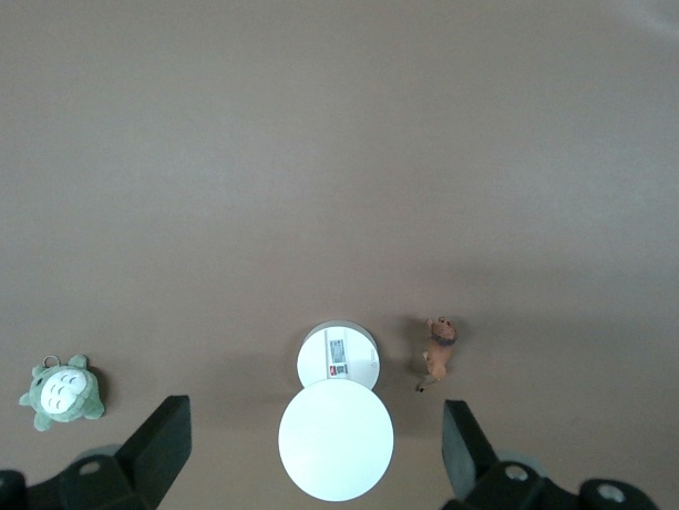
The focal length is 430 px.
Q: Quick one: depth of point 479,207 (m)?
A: 0.613 metres.
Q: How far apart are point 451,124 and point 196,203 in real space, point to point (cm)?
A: 37.9 centimetres.
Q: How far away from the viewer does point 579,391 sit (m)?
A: 0.640 metres.
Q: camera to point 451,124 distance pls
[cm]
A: 60.0 centimetres.
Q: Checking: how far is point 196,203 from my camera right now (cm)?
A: 62.3 centimetres.
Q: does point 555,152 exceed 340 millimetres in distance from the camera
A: Yes.
